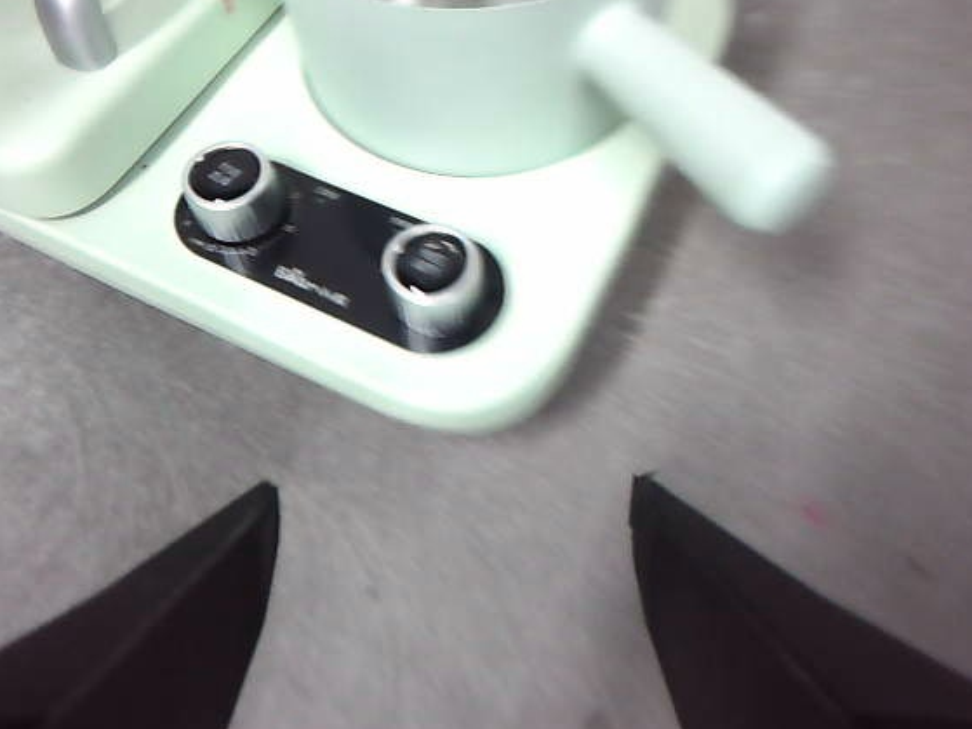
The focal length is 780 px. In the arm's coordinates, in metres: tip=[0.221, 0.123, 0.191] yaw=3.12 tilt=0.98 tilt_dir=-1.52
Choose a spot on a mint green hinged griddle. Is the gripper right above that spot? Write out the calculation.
Mint green hinged griddle: at (99, 86)
Spot straight below the gripper: (508, 695)
Offset right in the picture ≈ -0.140 m
Offset up in the picture ≈ 0.193 m
Picture right, in the arm's axes = (cos(yaw), sin(yaw)) = (cos(3.12), sin(3.12)) = (-1.000, 0.022)
Picture up, in the arm's axes = (-sin(yaw), cos(yaw)) = (-0.022, -1.000)
Move = offset right × picture right + offset up × picture up = -0.140 × (-1.000, 0.022) + 0.193 × (-0.022, -1.000) = (0.136, -0.196) m
New position = tip + move = (0.221, 0.123) + (0.136, -0.196) = (0.357, -0.073) m
Distance to move = √(0.136² + (-0.196)²) = 0.239 m
Lined up (within 0.02 m)? 0.239 ≥ 0.02, so no
